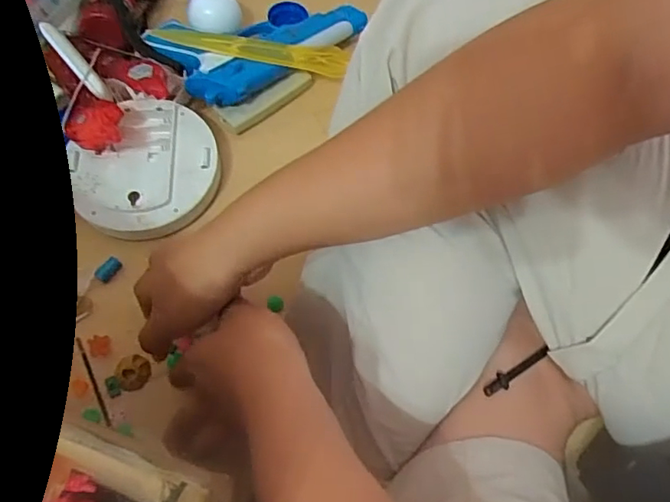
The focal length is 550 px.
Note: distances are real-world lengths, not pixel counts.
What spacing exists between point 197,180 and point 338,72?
0.186 metres

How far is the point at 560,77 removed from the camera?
0.250 metres

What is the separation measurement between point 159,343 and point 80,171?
202mm

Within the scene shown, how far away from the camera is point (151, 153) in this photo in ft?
1.623

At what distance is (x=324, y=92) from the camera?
56.5 centimetres

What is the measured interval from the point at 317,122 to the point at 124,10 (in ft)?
0.706

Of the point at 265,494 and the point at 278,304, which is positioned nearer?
the point at 265,494

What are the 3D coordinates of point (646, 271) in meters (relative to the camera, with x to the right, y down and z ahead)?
(0.176, 0.011, 0.310)

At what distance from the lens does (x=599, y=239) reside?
0.316 metres

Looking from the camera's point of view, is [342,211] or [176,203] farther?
[176,203]

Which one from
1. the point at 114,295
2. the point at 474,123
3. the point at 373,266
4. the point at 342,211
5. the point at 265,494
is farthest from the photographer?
the point at 114,295

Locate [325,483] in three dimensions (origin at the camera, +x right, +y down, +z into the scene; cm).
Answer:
(-0.4, 9.8, 23.1)

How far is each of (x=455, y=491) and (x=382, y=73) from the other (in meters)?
0.247

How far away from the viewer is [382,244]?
32.5 centimetres

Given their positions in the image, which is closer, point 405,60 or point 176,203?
point 405,60

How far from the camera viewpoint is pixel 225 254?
0.314m

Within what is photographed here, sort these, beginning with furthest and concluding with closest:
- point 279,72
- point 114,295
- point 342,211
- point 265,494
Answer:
point 279,72 → point 114,295 → point 342,211 → point 265,494

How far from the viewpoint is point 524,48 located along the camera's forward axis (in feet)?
0.857

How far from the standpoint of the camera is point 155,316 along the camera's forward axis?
0.349 m

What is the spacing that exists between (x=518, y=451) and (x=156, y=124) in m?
0.404

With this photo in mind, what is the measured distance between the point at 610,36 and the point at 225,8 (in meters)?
0.430

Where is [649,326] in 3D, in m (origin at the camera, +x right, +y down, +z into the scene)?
(0.182, 0.044, 0.316)

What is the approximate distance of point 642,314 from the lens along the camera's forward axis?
0.315m
